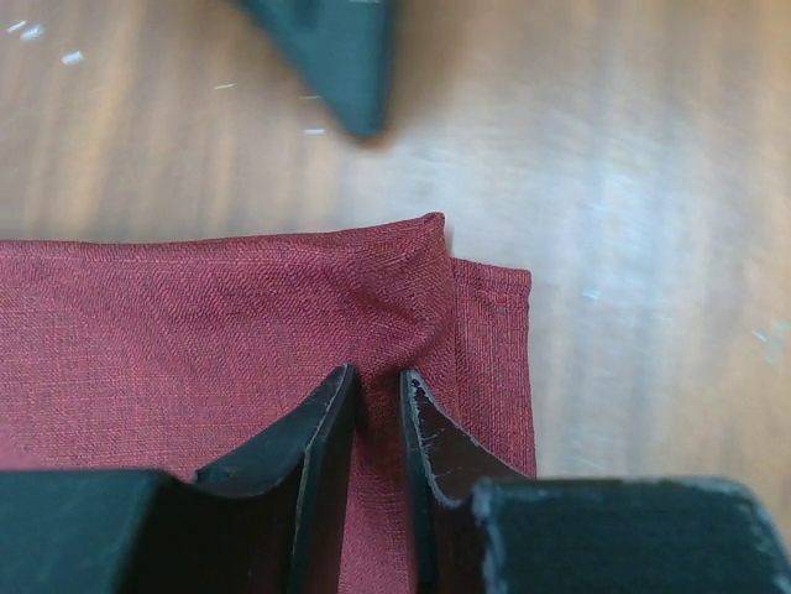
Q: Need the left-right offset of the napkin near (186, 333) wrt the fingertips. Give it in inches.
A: left: 2.6
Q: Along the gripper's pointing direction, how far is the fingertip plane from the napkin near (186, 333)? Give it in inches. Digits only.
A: 0.8
